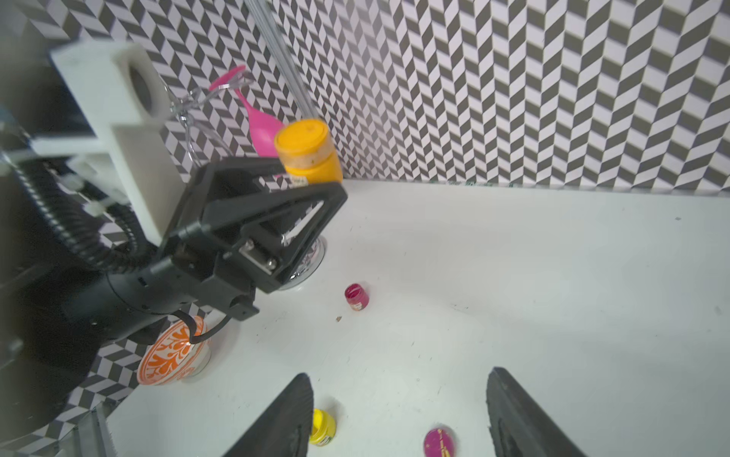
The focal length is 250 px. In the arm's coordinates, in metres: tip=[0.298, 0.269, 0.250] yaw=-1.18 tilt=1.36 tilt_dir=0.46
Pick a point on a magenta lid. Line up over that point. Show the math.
Magenta lid: pixel (438, 441)
Spot straight below the gripper: below the picture
Gap right in the picture ~ -0.020 m
Gap up in the picture ~ 0.044 m
Picture right, in the arm's axes = (cos(yaw), sin(yaw)) = (cos(-1.18), sin(-1.18)) = (0.381, -0.925)
Picture up, in the arm's axes = (-sin(yaw), cos(yaw)) = (0.925, 0.381)
Move = gap right * picture right + gap up * picture up = -0.020 * (0.381, -0.925) + 0.044 * (0.925, 0.381) = (0.033, 0.035) m
New position = tip + move = (0.298, 0.269) + (0.033, 0.035) = (0.331, 0.304) m
Length of the move = sqrt(0.033**2 + 0.035**2) = 0.048 m
Already lined up (within 0.02 m)? 0.048 >= 0.02, so no
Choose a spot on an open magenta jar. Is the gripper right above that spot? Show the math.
Open magenta jar: pixel (356, 296)
Spot straight below the gripper: below the picture
Gap right in the picture ~ -0.119 m
Gap up in the picture ~ 0.224 m
Picture right, in the arm's axes = (cos(yaw), sin(yaw)) = (cos(-1.18), sin(-1.18)) = (0.381, -0.925)
Picture up, in the arm's axes = (-sin(yaw), cos(yaw)) = (0.925, 0.381)
Move = gap right * picture right + gap up * picture up = -0.119 * (0.381, -0.925) + 0.224 * (0.925, 0.381) = (0.162, 0.195) m
New position = tip + move = (0.298, 0.269) + (0.162, 0.195) = (0.460, 0.464) m
Length of the move = sqrt(0.162**2 + 0.195**2) = 0.254 m
Lined up (within 0.02 m)? 0.254 >= 0.02, so no
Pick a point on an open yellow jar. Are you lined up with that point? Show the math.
Open yellow jar: pixel (322, 425)
Spot straight below the gripper: below the picture
Gap right in the picture ~ -0.152 m
Gap up in the picture ~ 0.062 m
Picture right, in the arm's axes = (cos(yaw), sin(yaw)) = (cos(-1.18), sin(-1.18)) = (0.381, -0.925)
Picture up, in the arm's axes = (-sin(yaw), cos(yaw)) = (0.925, 0.381)
Move = gap right * picture right + gap up * picture up = -0.152 * (0.381, -0.925) + 0.062 * (0.925, 0.381) = (-0.001, 0.164) m
New position = tip + move = (0.298, 0.269) + (-0.001, 0.164) = (0.297, 0.433) m
Length of the move = sqrt((-0.001)**2 + 0.164**2) = 0.164 m
Lined up (within 0.02 m)? 0.164 >= 0.02, so no
